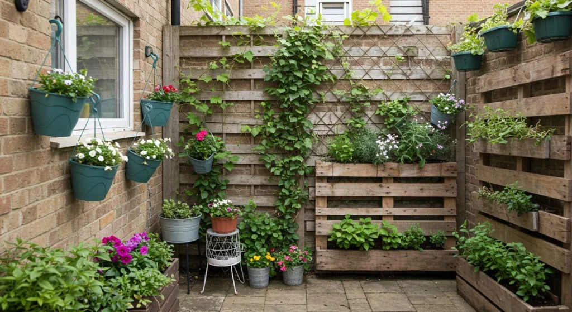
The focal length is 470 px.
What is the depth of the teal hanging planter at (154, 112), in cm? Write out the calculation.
Opposite edges: (140, 104), (173, 104)
Actual size ~ 28.4 cm
Size in the image = 173 - 140 = 33 px
Depth = focal length * actual size / size in the image = 470 * 28.4 / 33 = 404.5 cm
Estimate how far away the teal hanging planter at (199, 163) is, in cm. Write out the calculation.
Opposite edges: (188, 156), (213, 156)
Actual size ~ 24.5 cm
Size in the image = 213 - 188 = 25 px
Depth = focal length * actual size / size in the image = 470 * 24.5 / 25 = 460.6 cm
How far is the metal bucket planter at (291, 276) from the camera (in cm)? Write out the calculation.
Opposite edges: (282, 275), (303, 275)
Actual size ~ 20.7 cm
Size in the image = 303 - 282 = 21 px
Depth = focal length * actual size / size in the image = 470 * 20.7 / 21 = 463.3 cm
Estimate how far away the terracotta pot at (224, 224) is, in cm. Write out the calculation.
Opposite edges: (211, 225), (237, 224)
Actual size ~ 24.1 cm
Size in the image = sqrt((237 - 211)**2 + (225 - 224)**2) = 26 px
Depth = focal length * actual size / size in the image = 470 * 24.1 / 26 = 435.7 cm
